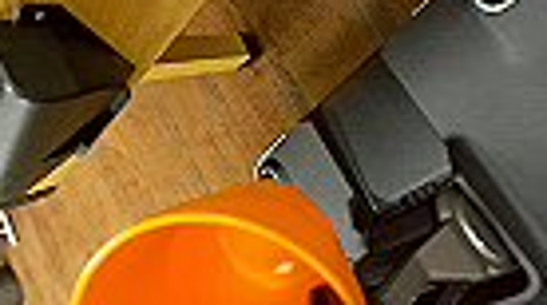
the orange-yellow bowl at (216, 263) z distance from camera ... 173mm
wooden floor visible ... Y
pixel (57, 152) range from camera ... 319mm
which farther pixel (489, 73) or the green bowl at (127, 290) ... No green bowl visible
